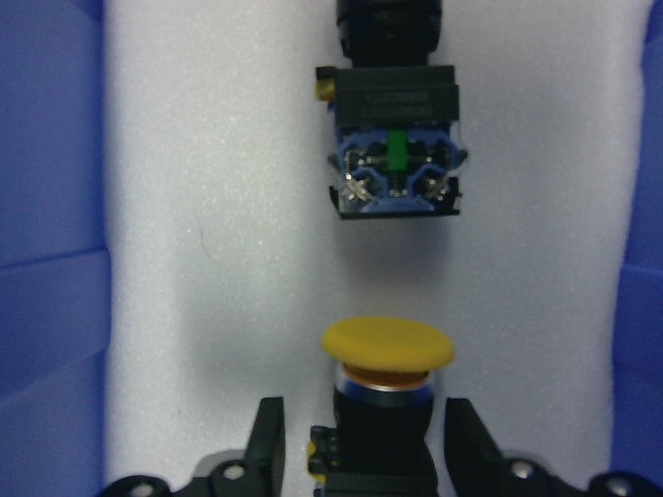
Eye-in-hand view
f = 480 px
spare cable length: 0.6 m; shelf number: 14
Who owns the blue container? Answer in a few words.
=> Can't tell from the photo
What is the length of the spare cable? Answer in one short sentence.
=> The spare cable is 0.6 m long.
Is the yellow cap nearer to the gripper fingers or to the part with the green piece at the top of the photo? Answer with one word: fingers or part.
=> Fingers
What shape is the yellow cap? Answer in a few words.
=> Round, like a flattened dome
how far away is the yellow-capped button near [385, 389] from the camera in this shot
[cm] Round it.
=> 13 cm.
